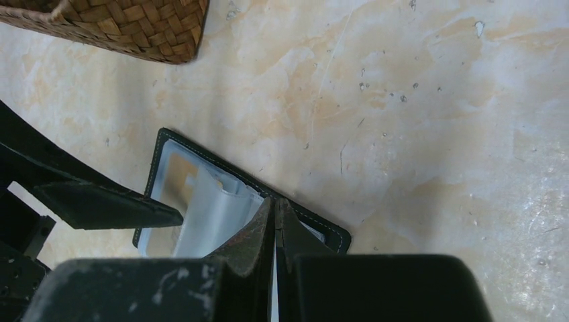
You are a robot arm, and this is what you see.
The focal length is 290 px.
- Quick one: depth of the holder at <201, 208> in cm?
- Approximately 18.9 centimetres
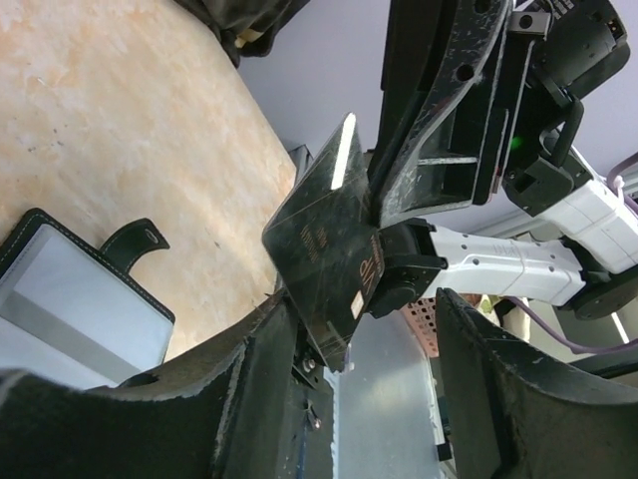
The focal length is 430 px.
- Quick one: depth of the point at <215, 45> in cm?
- Approximately 53.2 centimetres
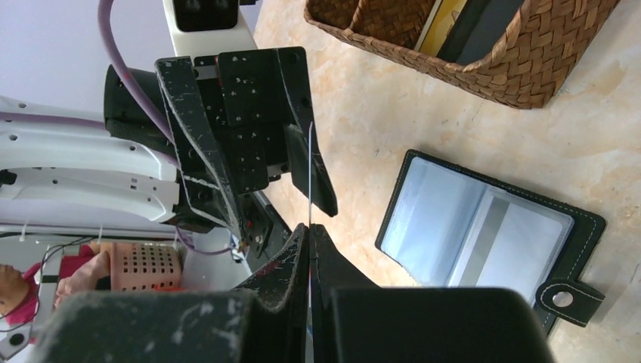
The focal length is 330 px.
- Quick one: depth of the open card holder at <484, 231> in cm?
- Approximately 24.1 centimetres
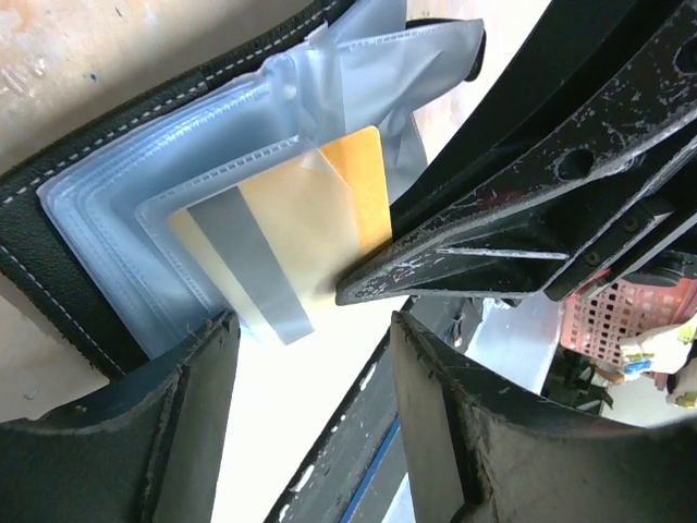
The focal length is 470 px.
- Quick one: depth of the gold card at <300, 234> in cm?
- Approximately 13.8 centimetres
